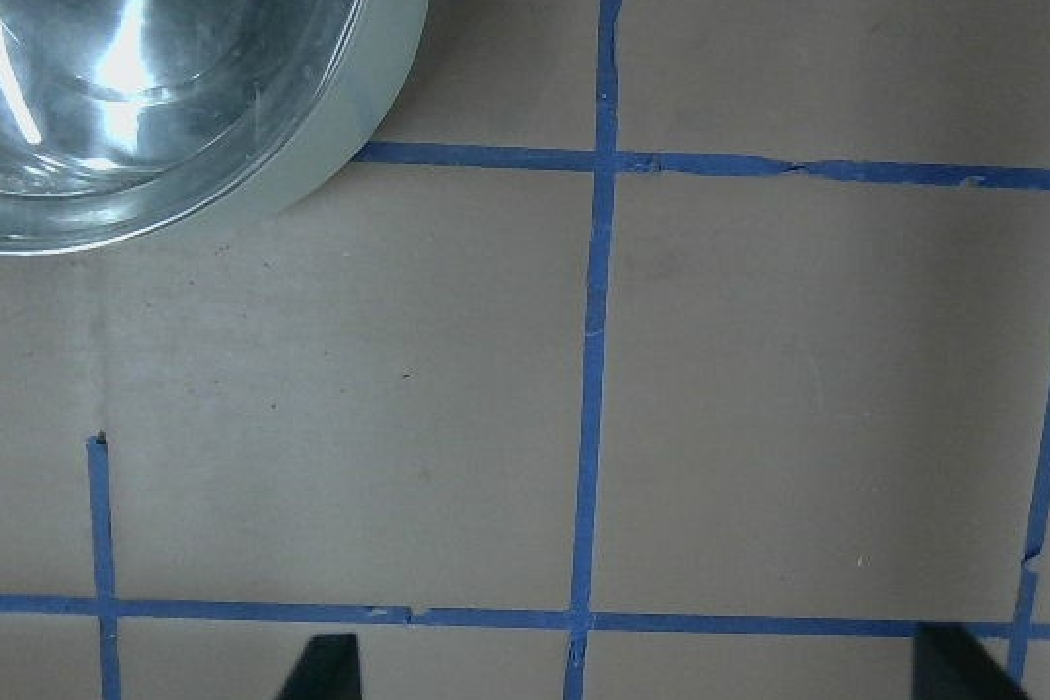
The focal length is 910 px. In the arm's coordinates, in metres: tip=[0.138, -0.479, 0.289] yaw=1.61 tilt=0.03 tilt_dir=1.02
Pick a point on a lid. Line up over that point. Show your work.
Lid: pixel (143, 6)
Going straight down, the gripper lands at: (574, 361)
Error right in the image ≈ -0.177 m
Error up in the image ≈ 0.163 m
Image right, in the arm's axes = (cos(yaw), sin(yaw)) = (cos(1.61), sin(1.61)) = (-0.039, 0.999)
Image up, in the arm's axes = (-sin(yaw), cos(yaw)) = (-0.999, -0.039)
Move = error right × image right + error up × image up = -0.177 × (-0.039, 0.999) + 0.163 × (-0.999, -0.039) = (-0.156, -0.183) m
Goal = tip + move = (0.138, -0.479) + (-0.156, -0.183) = (-0.018, -0.662) m
Distance to move = √((-0.156)² + (-0.183)²) = 0.240 m
Lined up before moving (within 0.02 m)? 0.240 ≥ 0.02, so no
